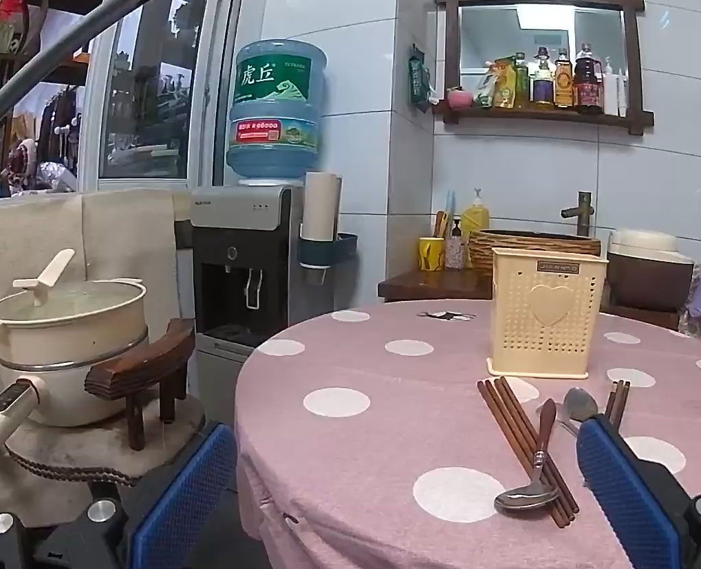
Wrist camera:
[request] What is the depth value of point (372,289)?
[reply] The depth is 123.2 cm.
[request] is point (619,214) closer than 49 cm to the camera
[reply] no
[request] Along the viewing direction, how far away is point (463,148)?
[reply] 143.1 cm.
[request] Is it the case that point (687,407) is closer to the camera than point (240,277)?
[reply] yes
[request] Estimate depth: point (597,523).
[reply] Roughly 21.9 cm from the viewpoint.
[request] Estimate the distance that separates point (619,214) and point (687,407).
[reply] Just about 107.3 cm.
